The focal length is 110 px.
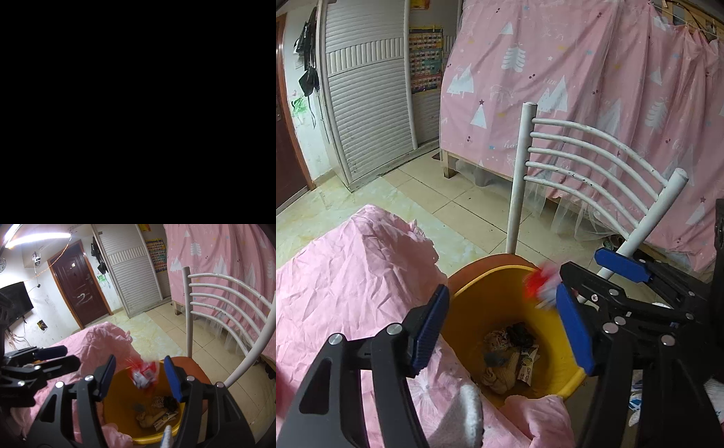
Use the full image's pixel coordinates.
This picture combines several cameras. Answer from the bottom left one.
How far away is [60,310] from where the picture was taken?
1981 millimetres

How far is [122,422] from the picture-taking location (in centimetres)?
23.6

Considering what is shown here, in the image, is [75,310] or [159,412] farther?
[75,310]

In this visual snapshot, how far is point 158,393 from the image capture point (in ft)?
1.271

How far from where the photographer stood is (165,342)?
1.254 meters

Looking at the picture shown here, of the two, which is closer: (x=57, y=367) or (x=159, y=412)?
(x=57, y=367)

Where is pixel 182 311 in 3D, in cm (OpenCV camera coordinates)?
(66.1, -33.1, 152.2)

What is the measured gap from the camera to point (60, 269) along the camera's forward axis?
157.0 cm

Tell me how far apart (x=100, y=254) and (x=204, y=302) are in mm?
1732

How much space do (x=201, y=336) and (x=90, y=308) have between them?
2340mm

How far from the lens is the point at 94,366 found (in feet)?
0.767

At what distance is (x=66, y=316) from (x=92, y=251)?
163.2 centimetres

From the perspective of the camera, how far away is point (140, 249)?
4.709 ft

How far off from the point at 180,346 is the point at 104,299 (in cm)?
193.1

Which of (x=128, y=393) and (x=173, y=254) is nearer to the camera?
(x=128, y=393)

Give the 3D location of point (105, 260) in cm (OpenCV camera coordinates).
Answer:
(-55.3, -118.0, 136.5)

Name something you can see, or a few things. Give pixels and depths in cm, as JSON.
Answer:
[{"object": "yellow bin", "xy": [179, 416], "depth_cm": 28.6}, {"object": "pink-covered table", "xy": [103, 341], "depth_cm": 31.6}]

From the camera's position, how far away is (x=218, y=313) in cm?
80.5
